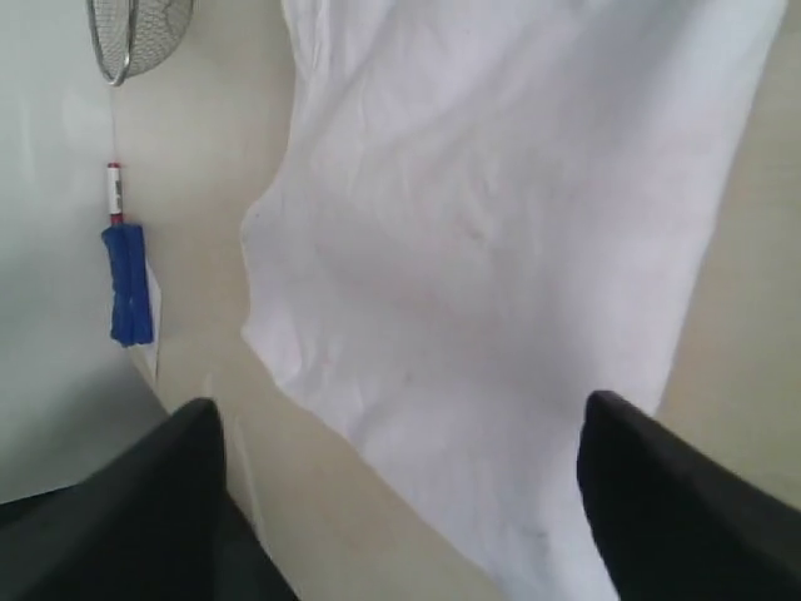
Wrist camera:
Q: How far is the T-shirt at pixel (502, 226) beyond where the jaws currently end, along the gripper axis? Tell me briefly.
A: Close to 133 millimetres.
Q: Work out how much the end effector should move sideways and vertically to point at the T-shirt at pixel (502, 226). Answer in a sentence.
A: The offset is 41 millimetres right and 7 millimetres up.
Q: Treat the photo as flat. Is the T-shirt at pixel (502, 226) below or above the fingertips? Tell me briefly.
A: In the photo, the T-shirt at pixel (502, 226) is above the fingertips.
